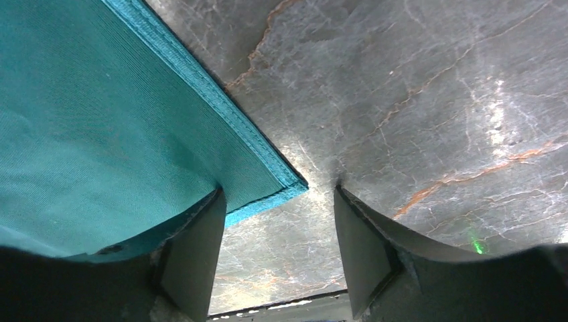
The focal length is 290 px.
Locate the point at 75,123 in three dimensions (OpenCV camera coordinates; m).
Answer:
(-0.083, -0.016, 0.116)

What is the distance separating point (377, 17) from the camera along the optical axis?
9.0 cm

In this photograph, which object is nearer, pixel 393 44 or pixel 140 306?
pixel 140 306

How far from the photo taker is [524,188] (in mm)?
154

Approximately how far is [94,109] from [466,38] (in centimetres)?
13.6

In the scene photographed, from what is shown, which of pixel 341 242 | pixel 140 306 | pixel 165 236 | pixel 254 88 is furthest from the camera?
pixel 341 242

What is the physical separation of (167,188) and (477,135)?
0.148m

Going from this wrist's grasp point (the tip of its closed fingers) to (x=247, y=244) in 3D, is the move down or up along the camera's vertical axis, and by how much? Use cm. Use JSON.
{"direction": "down", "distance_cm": 3.7}

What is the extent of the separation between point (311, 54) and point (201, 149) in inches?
2.45

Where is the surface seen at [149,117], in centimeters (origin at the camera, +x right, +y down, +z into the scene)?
(-5.3, -1.8, 11.4)

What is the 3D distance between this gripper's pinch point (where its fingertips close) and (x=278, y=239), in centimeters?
4.9

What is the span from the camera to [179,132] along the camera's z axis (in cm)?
12.1

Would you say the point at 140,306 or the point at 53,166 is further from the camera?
the point at 53,166

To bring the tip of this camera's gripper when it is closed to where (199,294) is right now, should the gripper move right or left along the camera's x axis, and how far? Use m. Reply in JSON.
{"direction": "left", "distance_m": 0.028}

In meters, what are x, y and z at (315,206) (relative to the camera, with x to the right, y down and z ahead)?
(0.018, 0.025, 0.161)

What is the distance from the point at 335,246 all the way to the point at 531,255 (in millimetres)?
165

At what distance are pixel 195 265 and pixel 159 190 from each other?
0.214ft

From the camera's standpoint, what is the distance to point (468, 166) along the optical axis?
14.0 cm

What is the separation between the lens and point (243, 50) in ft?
0.318

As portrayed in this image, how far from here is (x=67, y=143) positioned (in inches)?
4.85

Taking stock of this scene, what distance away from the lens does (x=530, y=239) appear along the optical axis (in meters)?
0.193

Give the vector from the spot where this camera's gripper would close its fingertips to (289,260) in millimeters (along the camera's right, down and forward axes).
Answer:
(6, 54, 58)

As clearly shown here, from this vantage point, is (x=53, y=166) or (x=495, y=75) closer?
(x=495, y=75)

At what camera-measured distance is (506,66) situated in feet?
0.338

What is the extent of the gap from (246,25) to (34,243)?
0.640ft

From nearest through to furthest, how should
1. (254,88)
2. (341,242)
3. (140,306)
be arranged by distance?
(140,306) < (254,88) < (341,242)

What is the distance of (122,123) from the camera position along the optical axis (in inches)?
4.59
